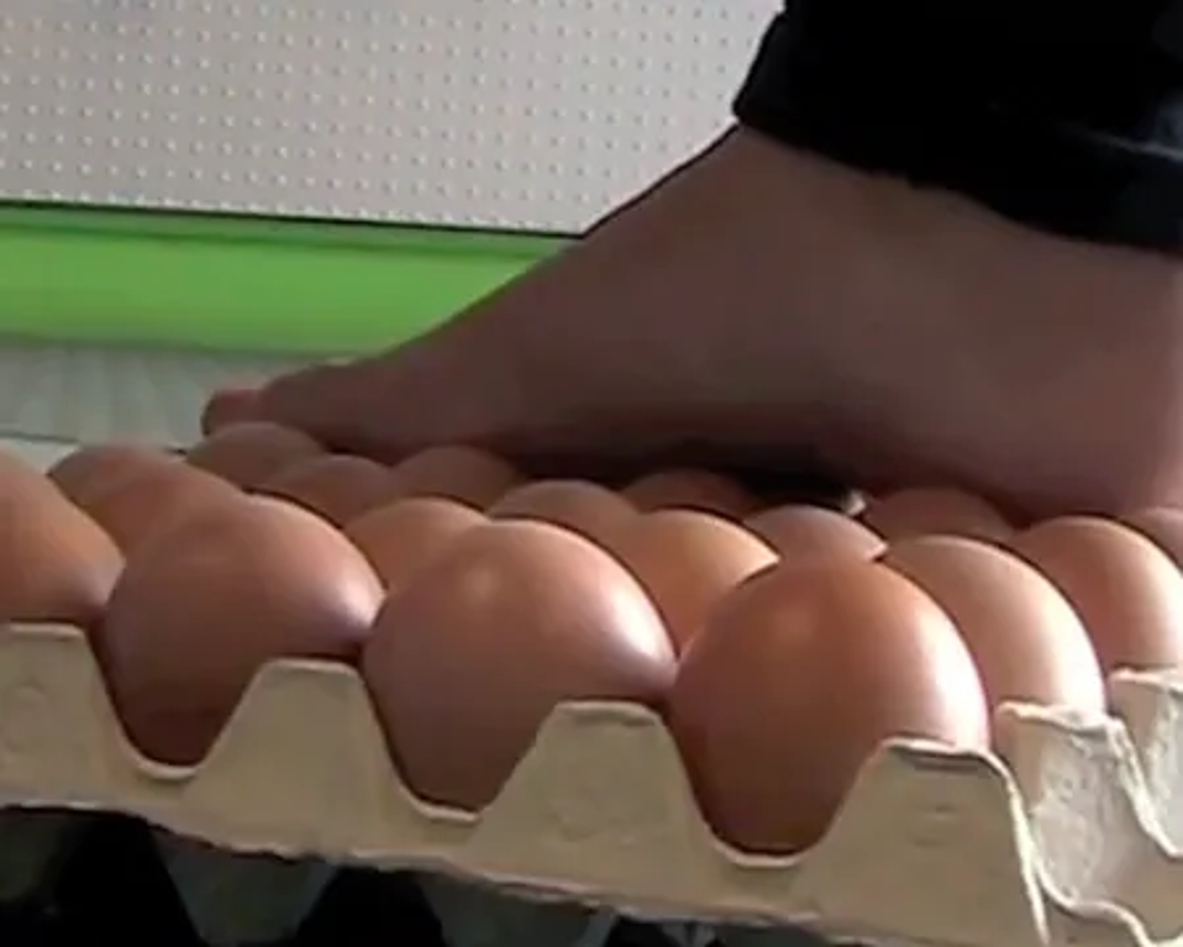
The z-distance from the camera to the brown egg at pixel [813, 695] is 580 mm.
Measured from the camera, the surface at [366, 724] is 598 mm away.
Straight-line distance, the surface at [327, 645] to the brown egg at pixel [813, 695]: 85 mm.
